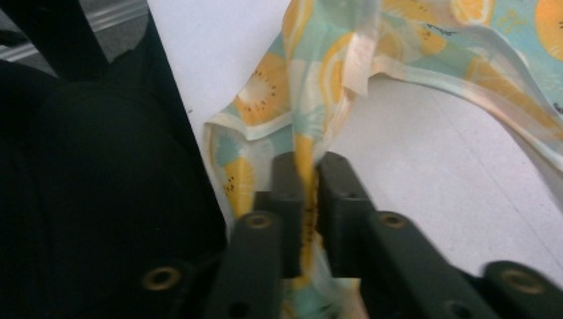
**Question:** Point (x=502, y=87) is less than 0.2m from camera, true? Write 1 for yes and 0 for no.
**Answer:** 1

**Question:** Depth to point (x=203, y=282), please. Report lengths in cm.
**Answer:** I'd estimate 6cm.

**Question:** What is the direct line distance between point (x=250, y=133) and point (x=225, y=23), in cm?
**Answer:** The distance is about 8cm.

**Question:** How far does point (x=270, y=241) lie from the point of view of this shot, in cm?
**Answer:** It's 6cm away.

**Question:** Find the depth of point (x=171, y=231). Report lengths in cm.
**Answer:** 12cm or so.

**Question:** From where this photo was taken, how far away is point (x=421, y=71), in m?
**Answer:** 0.14m or so.

